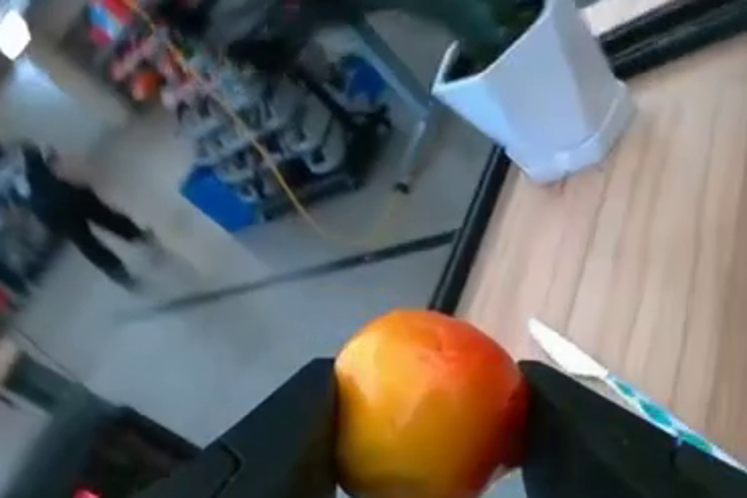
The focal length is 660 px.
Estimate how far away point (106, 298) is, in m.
5.208
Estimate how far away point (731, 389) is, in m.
0.388
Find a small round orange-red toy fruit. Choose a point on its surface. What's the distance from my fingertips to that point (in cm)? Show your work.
Where the fingertips would meet: pixel (430, 395), depth ≈ 11.0 cm
Small round orange-red toy fruit: pixel (428, 413), depth ≈ 8.6 cm
Forward = object depth - fingertip depth = 8.6 - 11.0 = -2.4 cm
Right of the fingertips ≈ -0.2 cm
Down from the fingertips ≈ -0.2 cm
Straight-line distance = sqrt(forward^2 + right^2 + down^2) = sqrt((-2.4)^2 + (-0.2)^2 + (-0.2)^2) = 2.4 cm
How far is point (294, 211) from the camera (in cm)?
356.8
